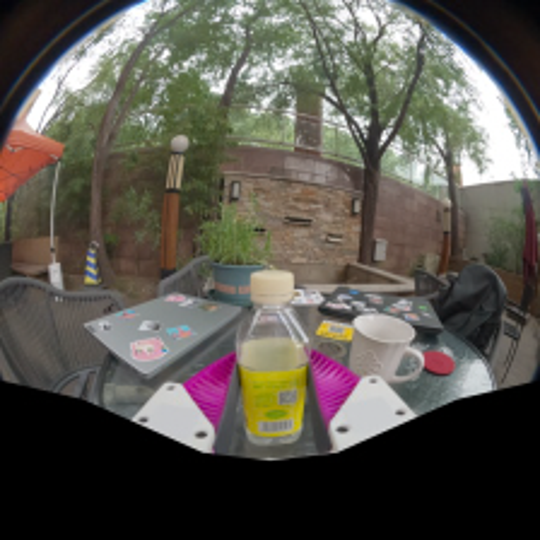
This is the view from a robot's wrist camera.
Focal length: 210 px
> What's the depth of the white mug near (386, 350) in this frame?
21 cm.
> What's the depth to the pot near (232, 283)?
52 cm.
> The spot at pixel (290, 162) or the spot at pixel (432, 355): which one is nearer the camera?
The spot at pixel (432, 355).
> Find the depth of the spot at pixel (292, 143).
327 cm.
